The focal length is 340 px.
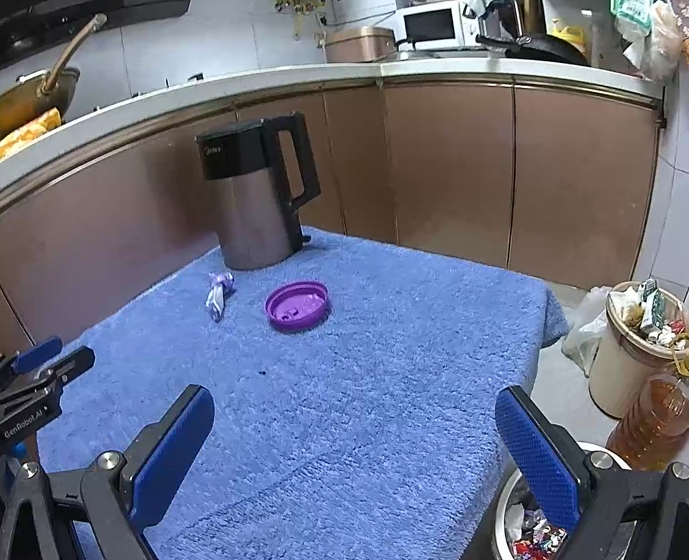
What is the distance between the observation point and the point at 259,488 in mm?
231

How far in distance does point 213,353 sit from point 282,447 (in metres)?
0.173

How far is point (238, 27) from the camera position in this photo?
1086 millimetres

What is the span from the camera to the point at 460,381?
30.0cm

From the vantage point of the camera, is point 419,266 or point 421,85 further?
point 421,85

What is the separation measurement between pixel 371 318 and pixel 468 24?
144.9 cm

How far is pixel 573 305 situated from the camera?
3.147ft

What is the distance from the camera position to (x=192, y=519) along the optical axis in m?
0.205

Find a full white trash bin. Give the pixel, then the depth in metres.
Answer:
[634,345], 0.505 metres

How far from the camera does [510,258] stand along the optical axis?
3.511 ft

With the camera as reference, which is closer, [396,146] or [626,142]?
[626,142]

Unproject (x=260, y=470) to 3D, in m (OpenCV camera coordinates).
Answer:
(-0.073, 0.161, 0.248)

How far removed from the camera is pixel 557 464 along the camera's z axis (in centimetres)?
6.2

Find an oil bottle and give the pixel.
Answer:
(655, 416)

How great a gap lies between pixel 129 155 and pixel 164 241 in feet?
0.597

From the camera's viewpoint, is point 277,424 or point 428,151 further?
point 428,151

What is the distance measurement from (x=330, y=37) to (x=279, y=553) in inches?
67.55

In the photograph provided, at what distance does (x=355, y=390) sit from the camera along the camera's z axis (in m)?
0.314

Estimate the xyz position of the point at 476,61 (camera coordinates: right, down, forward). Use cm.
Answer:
(38.4, -65.3, 79.0)
